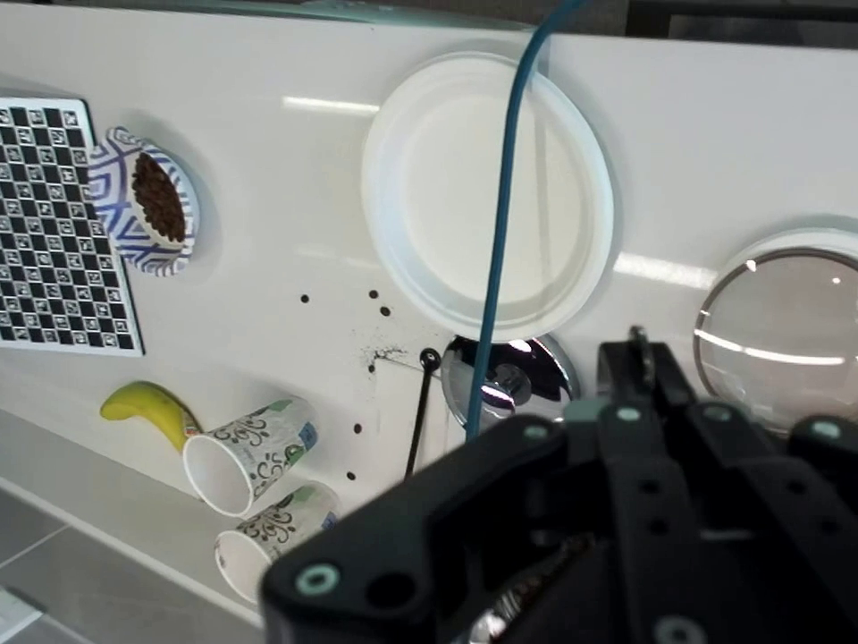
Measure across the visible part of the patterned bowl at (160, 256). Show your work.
True size ≈ 15.7 cm
Edge pixels: (107, 130), (182, 269)
Size in pixels = √((182 − 107)² + (269 − 130)²) = 158 px
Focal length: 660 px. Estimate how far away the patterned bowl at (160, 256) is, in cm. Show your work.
Depth = focal length × true size / size in pixels = 660 × 15.7 / 158 = 65.6 cm
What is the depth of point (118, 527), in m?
0.828
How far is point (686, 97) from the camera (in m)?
0.431
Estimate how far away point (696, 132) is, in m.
0.436
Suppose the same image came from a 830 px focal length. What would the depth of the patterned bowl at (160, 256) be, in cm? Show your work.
Depth = focal length × true size / size in pixels = 830 × 15.7 / 158 = 82.5 cm
